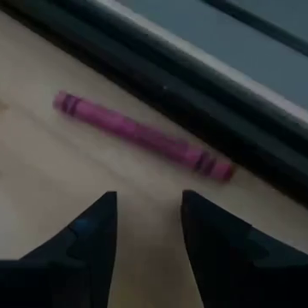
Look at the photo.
to point at the pink crayon @ (143, 136) how must the gripper move in left right and up down
left: 0.2 centimeters; up: 2.0 centimeters

What is the projected distance from the fingertips to the pink crayon @ (143, 136) along the approach direction?
2.4 centimeters

